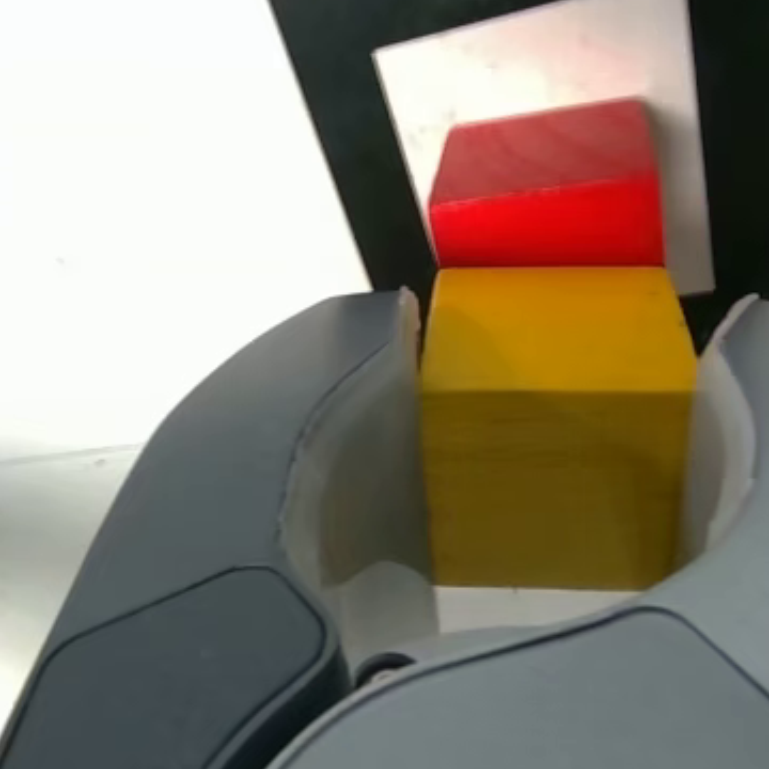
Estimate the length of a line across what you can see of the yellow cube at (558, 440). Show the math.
Actual size ≈ 5.2 cm
Edge pixels: (558, 270), (558, 586)
Apparent size = 586 - 270 = 316 px
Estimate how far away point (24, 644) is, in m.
0.326
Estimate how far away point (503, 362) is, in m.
0.121
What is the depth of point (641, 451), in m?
0.116
